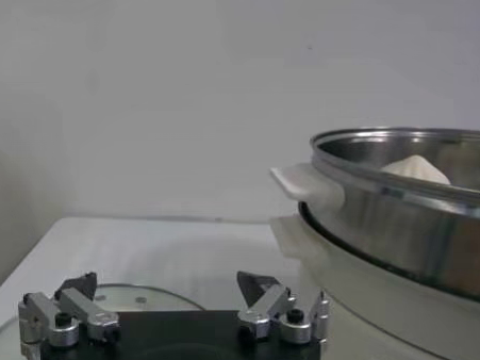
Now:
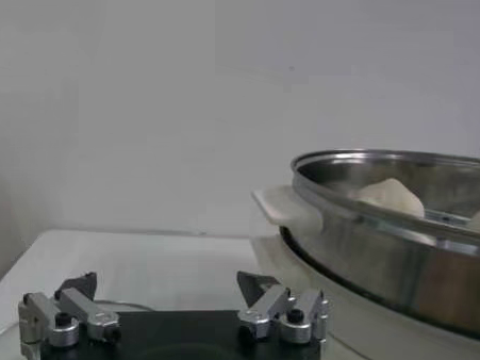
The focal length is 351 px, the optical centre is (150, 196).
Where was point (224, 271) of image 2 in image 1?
[241, 255]
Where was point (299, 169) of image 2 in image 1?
[319, 146]
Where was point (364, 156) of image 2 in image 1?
[386, 134]
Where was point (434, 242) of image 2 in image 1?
[464, 210]
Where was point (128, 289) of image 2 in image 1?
[144, 272]
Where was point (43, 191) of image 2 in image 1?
[58, 178]
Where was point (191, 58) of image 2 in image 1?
[205, 40]
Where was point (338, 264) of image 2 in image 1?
[361, 238]
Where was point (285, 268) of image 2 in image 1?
[305, 247]
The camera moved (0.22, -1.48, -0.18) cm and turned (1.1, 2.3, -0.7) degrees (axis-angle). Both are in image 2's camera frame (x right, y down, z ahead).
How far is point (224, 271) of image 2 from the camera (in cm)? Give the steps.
In image 1: (241, 255)
Lens distortion: small
Without the rotation = (241, 255) rotated by (-1.1, -2.3, 0.7) degrees = (226, 262)
Shift in y = 262 - 271 = -9 px, too small to triangulate
Depth ≈ 58.2 cm
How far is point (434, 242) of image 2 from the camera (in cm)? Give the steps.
In image 1: (464, 210)
Lens distortion: too large to triangulate
Depth ≈ 22.5 cm
